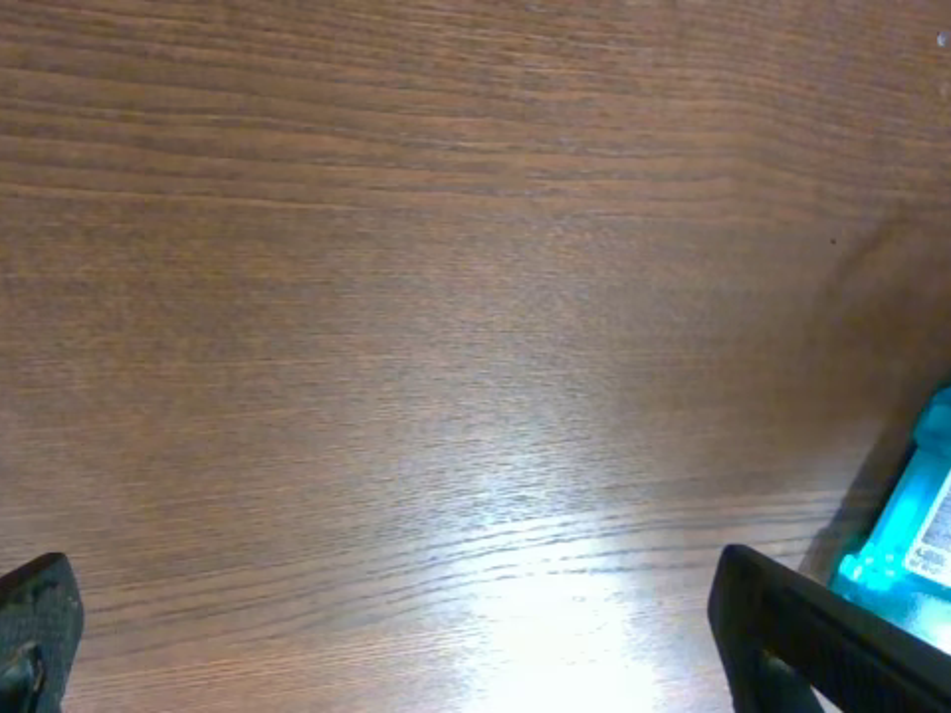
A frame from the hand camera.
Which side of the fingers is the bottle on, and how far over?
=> The side offset from the fingertips to the bottle works out to 26.7 cm to the right.
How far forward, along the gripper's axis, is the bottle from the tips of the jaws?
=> Along the tool axis, the bottle sits beyond the tool tip by 16.9 cm.
